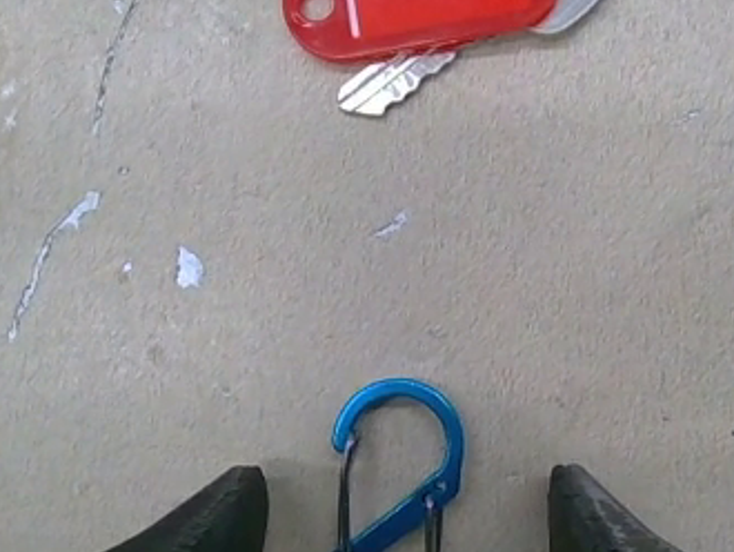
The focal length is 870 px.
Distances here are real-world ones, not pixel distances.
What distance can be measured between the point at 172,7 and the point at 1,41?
1.23 inches

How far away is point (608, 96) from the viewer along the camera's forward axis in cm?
15.2

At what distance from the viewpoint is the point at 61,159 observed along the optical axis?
161 mm

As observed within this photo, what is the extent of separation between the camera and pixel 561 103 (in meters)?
0.152

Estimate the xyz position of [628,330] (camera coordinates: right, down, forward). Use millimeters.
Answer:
(46, 10, 148)

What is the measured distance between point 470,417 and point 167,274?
0.194 ft

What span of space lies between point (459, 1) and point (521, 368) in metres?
0.064

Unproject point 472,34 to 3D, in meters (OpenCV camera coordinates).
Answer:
(0.018, -0.041, 0.150)

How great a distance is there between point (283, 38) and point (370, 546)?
0.296 feet

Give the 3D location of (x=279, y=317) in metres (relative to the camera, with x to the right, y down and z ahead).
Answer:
(-0.015, 0.007, 0.155)

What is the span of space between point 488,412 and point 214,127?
0.070 meters

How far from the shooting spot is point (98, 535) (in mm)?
155

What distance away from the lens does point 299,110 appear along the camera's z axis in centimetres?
15.7

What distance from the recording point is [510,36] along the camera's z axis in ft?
0.505

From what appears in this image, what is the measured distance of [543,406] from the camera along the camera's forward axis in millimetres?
149

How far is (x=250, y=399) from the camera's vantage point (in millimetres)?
154

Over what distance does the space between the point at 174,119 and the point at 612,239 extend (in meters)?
0.080

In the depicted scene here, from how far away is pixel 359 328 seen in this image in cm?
15.3
